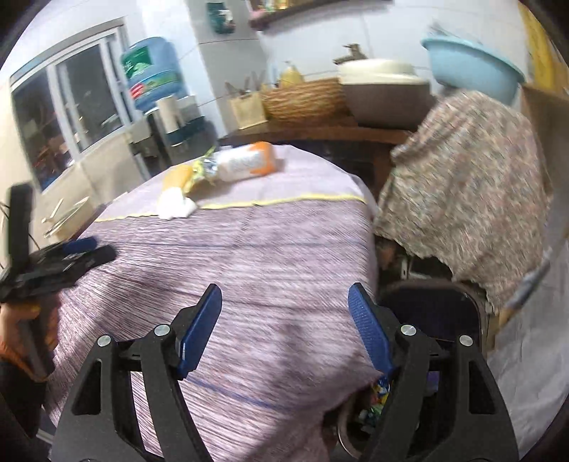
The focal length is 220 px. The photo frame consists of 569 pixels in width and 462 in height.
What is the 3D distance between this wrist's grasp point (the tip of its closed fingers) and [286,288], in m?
0.068

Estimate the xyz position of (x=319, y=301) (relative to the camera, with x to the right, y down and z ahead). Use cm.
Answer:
(3.0, 6.1, 17.7)

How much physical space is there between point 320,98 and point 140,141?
2.986 ft

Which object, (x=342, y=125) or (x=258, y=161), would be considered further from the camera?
(x=342, y=125)

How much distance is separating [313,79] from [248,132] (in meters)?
0.480

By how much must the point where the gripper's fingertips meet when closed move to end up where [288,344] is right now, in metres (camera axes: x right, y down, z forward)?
(0.002, 0.052, 0.023)

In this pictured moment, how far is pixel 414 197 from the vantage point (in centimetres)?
52.7

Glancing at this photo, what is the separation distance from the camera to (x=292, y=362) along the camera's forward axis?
0.457ft

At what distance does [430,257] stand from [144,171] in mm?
1476

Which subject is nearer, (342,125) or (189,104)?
(342,125)

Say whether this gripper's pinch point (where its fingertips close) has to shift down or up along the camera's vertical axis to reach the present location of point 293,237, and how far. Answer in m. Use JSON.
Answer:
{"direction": "up", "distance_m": 0.028}

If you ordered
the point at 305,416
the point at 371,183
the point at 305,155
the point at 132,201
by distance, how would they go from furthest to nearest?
the point at 371,183, the point at 132,201, the point at 305,155, the point at 305,416

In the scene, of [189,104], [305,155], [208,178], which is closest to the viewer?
[208,178]

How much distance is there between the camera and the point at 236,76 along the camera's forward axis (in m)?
0.865

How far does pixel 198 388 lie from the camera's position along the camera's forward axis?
13.0 centimetres

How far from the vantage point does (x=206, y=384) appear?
0.133 meters

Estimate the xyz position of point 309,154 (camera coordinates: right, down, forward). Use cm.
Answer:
(5.1, -15.4, 42.9)

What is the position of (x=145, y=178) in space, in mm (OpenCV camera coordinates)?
(-834, -307, 1096)

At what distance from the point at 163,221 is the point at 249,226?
197 millimetres

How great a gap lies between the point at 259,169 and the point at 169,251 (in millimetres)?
207

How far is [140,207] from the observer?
45.9 centimetres

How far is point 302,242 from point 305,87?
57.3 cm

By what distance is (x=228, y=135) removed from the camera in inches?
35.19

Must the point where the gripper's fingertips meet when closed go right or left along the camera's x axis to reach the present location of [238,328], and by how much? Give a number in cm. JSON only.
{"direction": "left", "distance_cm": 4.1}

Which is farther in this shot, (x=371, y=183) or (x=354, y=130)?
(x=371, y=183)

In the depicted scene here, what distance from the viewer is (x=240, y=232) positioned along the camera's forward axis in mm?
280

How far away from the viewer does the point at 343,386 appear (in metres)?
0.135
